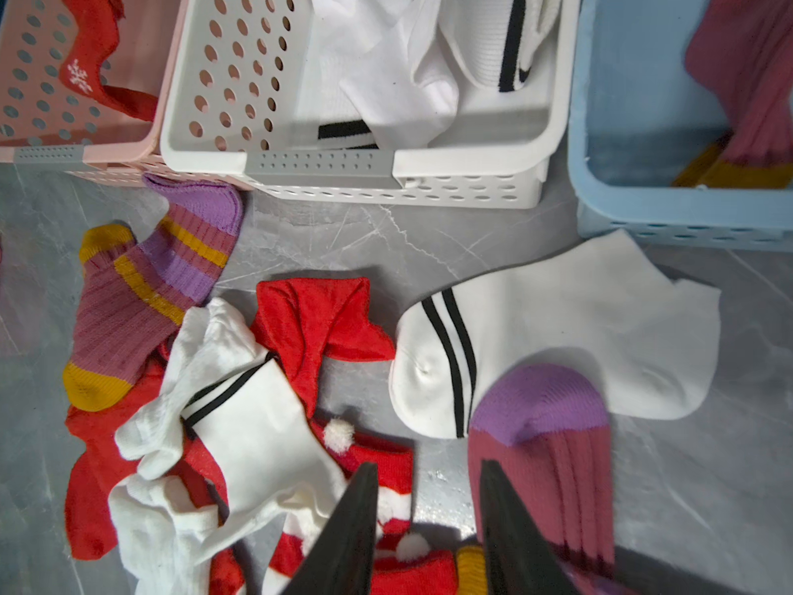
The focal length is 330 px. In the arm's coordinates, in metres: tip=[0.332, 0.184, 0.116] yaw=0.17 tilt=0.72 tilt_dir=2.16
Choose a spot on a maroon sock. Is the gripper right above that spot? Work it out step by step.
Maroon sock: at (541, 407)
Spot straight below the gripper: (474, 424)
Gap right in the image ≈ 0.033 m
Gap up in the image ≈ 0.010 m
Image right, in the arm's axes = (cos(yaw), sin(yaw)) = (cos(0.17), sin(0.17)) = (0.986, 0.169)
Image up, in the arm's axes = (-sin(yaw), cos(yaw)) = (-0.169, 0.986)
Move = gap right · image right + gap up · image up = 0.033 · (0.986, 0.169) + 0.010 · (-0.169, 0.986) = (0.031, 0.015) m
New position = tip + move = (0.332, 0.184) + (0.031, 0.015) = (0.363, 0.199) m
Distance to move = √(0.031² + 0.015²) = 0.034 m
Lined up (within 0.02 m)? 0.034 ≥ 0.02, so no
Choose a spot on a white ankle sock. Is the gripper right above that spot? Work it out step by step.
White ankle sock: at (571, 330)
Spot straight below the gripper: (474, 424)
Gap right in the image ≈ 0.050 m
Gap up in the image ≈ 0.046 m
Image right, in the arm's axes = (cos(yaw), sin(yaw)) = (cos(0.17), sin(0.17)) = (0.986, 0.169)
Image up, in the arm's axes = (-sin(yaw), cos(yaw)) = (-0.169, 0.986)
Move = gap right · image right + gap up · image up = 0.050 · (0.986, 0.169) + 0.046 · (-0.169, 0.986) = (0.042, 0.054) m
New position = tip + move = (0.332, 0.184) + (0.042, 0.054) = (0.374, 0.238) m
Distance to move = √(0.042² + 0.054²) = 0.068 m
Lined up (within 0.02 m)? 0.068 ≥ 0.02, so no
